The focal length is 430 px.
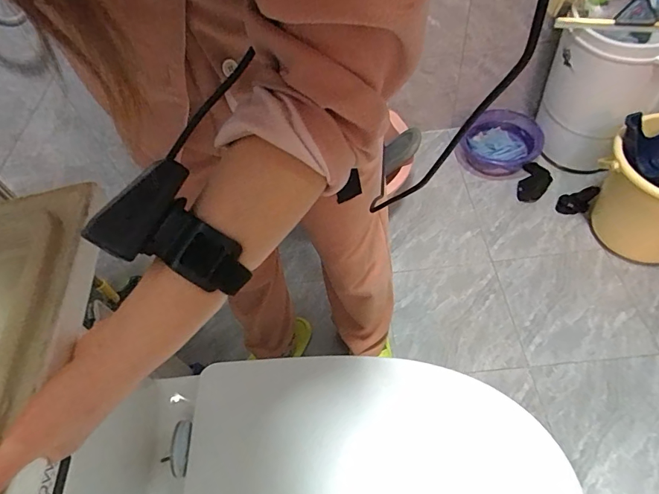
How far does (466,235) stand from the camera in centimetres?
128.0

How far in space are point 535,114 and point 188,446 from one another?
4.583 feet

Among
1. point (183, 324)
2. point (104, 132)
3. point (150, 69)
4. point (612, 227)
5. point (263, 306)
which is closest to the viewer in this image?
point (183, 324)

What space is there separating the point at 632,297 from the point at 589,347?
0.206m

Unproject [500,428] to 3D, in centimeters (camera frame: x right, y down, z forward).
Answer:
(21.8, 23.2, 54.3)

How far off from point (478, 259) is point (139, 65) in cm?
105.2

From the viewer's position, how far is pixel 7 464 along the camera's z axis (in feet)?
0.750

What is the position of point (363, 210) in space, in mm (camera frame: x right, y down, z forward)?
(50, -53, 615)

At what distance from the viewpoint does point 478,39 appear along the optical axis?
1283mm

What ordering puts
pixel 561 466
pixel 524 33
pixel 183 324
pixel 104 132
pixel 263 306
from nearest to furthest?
pixel 183 324 < pixel 561 466 < pixel 263 306 < pixel 104 132 < pixel 524 33

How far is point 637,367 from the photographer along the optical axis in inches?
39.82

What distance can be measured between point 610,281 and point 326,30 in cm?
121.9

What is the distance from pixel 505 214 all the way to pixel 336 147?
1.159 m

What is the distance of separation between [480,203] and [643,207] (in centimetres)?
42.4

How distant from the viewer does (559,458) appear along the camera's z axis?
20.16 inches

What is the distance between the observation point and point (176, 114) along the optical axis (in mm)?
422

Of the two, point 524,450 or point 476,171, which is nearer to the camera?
point 524,450

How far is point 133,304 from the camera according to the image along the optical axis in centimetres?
26.8

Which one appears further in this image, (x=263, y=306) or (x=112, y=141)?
(x=112, y=141)

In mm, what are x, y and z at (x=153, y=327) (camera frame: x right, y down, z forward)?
(-108, 50, 263)

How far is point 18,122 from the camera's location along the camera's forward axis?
0.774m

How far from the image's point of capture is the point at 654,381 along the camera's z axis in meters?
0.989

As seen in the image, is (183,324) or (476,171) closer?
(183,324)
